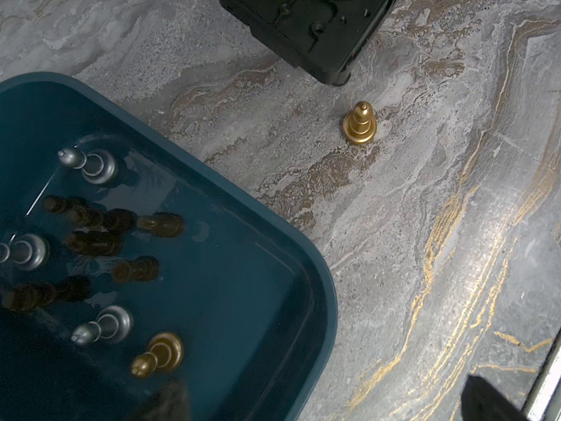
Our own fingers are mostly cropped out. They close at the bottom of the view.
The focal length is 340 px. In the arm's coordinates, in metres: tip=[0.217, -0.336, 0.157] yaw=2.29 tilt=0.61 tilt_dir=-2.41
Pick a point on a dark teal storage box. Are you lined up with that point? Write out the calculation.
Dark teal storage box: pixel (242, 291)
Going straight down, the gripper lands at: (329, 336)
Offset right in the picture: about -0.062 m
Offset up in the picture: about 0.016 m
Picture right, in the arm's axes = (cos(yaw), sin(yaw)) = (cos(2.29), sin(2.29)) = (-0.659, 0.752)
Picture up, in the arm's axes = (-sin(yaw), cos(yaw)) = (-0.752, -0.659)
Move = offset right * picture right + offset up * picture up = -0.062 * (-0.659, 0.752) + 0.016 * (-0.752, -0.659) = (0.029, -0.057) m
Target = tip + move = (0.217, -0.336) + (0.029, -0.057) = (0.246, -0.393) m
Length of the move = sqrt(0.029^2 + (-0.057)^2) = 0.064 m
Lined up (within 0.02 m)? 0.064 >= 0.02, so no
